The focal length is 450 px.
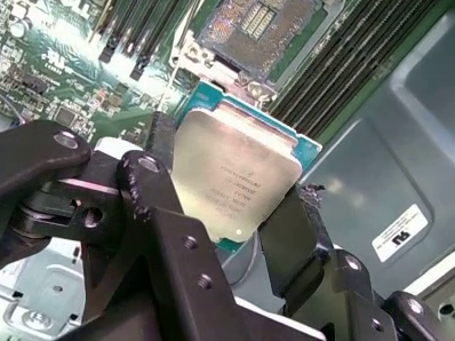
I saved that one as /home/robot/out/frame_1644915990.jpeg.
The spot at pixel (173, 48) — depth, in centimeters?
28.2 centimetres
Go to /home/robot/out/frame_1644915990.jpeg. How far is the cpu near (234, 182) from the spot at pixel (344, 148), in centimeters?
17.5 centimetres
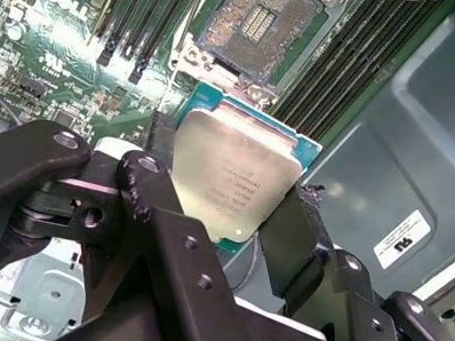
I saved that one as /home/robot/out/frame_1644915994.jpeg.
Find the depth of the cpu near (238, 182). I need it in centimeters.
14.9 centimetres
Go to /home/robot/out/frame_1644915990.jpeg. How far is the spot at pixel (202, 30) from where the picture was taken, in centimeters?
27.6 centimetres
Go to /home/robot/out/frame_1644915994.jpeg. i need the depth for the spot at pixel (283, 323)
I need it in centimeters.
9.1 centimetres
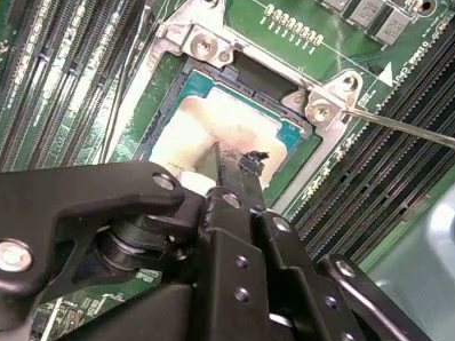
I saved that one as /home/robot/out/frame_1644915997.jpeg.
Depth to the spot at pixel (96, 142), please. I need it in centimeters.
16.3 centimetres
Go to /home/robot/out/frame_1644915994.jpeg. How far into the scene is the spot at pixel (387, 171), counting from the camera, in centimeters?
26.0 centimetres
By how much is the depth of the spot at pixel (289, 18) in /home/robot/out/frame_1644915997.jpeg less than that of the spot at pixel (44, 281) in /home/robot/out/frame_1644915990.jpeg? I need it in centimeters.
12.4 centimetres
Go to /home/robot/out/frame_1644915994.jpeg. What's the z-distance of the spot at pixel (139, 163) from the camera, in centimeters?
10.8 centimetres
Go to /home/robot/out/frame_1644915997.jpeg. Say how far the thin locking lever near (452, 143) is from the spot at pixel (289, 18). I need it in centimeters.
6.3 centimetres
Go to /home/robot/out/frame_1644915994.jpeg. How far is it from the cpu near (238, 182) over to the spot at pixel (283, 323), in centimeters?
6.4 centimetres
